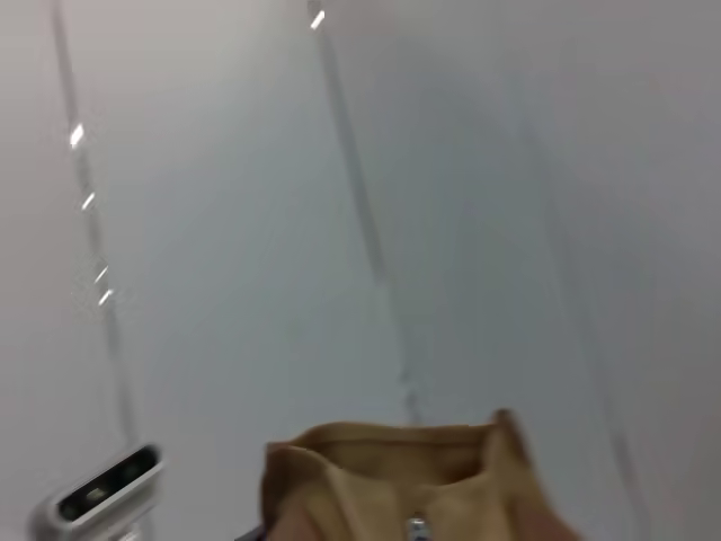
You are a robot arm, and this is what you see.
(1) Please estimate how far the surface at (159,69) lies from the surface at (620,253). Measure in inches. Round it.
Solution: It comes to 26 in.
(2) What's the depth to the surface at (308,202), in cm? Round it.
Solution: It's roughly 101 cm from the lens.
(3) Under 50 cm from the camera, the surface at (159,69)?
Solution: no
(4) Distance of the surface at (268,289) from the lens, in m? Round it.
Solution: I'd estimate 0.96 m.
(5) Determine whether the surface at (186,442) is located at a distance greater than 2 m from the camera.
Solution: no
